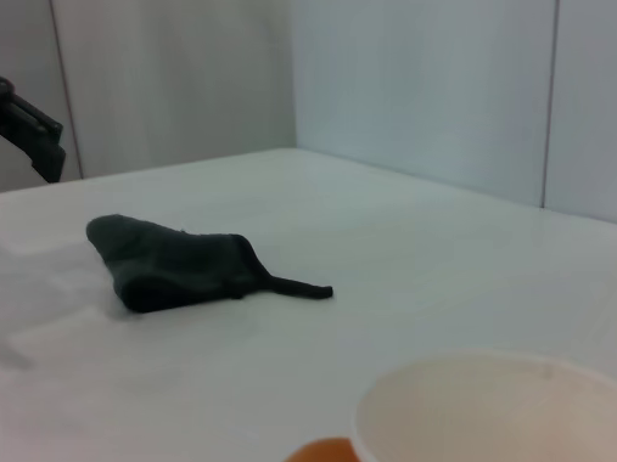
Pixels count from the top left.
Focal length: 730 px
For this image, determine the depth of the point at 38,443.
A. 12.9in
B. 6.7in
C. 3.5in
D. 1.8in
A. 12.9in
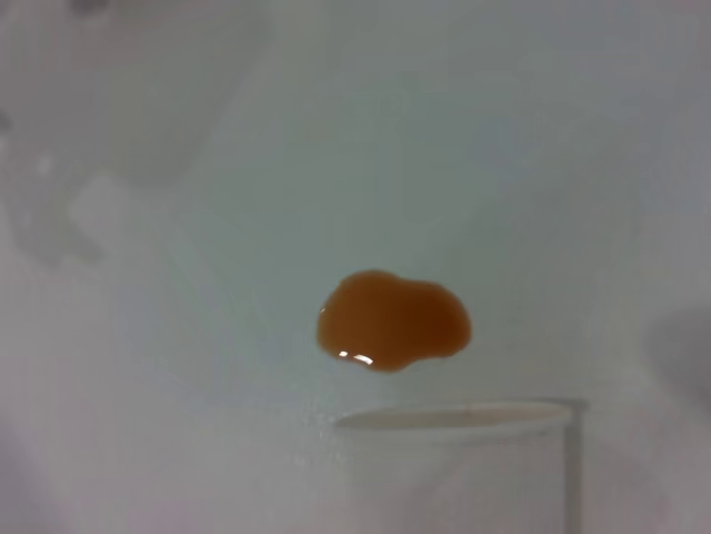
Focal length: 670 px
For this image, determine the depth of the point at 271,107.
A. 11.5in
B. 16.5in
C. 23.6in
A. 11.5in
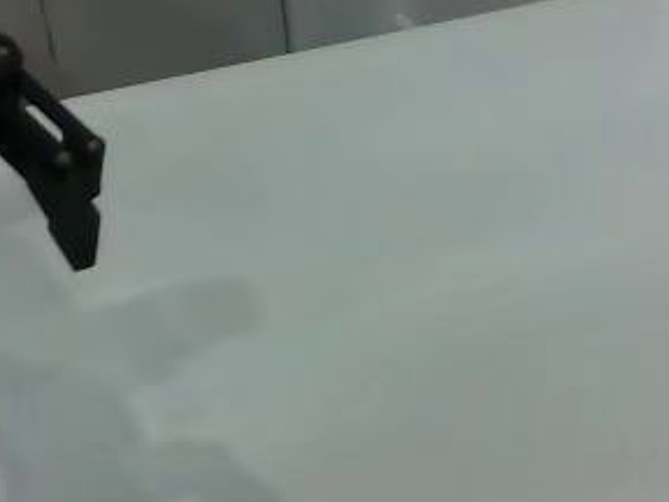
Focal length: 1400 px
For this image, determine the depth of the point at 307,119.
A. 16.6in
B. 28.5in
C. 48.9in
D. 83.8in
B. 28.5in
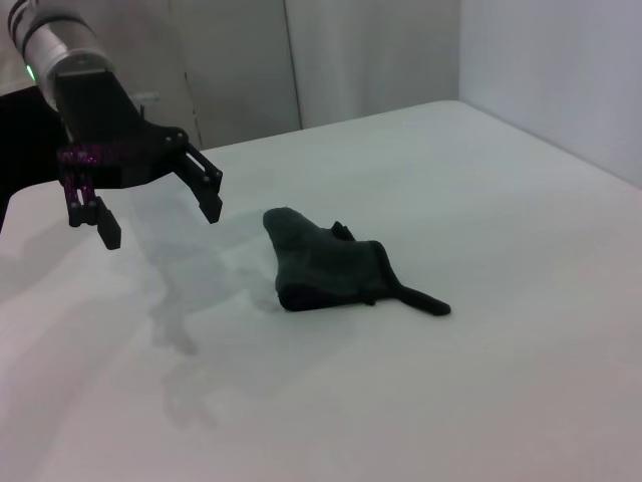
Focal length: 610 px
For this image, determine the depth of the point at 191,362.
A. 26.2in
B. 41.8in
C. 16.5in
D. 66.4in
C. 16.5in
